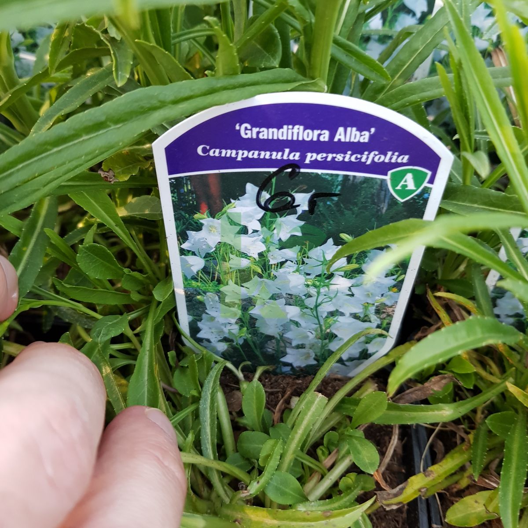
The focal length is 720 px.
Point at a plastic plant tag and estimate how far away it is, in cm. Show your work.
Pixel: (292, 223)
Edges: (222, 356), (360, 100)
Apparent size = √((360 - 222)² + (356 - 100)²) = 291 px
Physical size ≈ 7.4 cm
Depth = focal length · physical size / apparent size = 720 · 7.4 / 291 = 18.3 cm
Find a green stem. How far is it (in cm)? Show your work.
Pixel: (225, 423)
Edges: (218, 387), (230, 454)
Apparent size = √((230 - 218)² + (454 - 387)²) = 68 px
Physical size ≈ 2.0 cm
Depth = focal length · physical size / apparent size = 720 · 2.0 / 68 = 21.2 cm
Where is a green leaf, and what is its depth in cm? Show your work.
Pixel: (211, 423)
Edges: (213, 366), (221, 496)
Apparent size = √((221 - 213)² + (496 - 366)²) = 130 px
Physical size ≈ 3.5 cm
Depth = focal length · physical size / apparent size = 720 · 3.5 / 130 = 19.4 cm
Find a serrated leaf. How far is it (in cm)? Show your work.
Pixel: (148, 369)
Edges: (144, 405), (153, 302)
Apparent size = √((153 - 144)² + (405 - 302)²) = 103 px
Physical size ≈ 2.8 cm
Depth = focal length · physical size / apparent size = 720 · 2.8 / 103 = 19.6 cm
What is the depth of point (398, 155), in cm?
17.0
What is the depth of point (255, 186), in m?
0.18
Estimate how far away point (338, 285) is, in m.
0.20
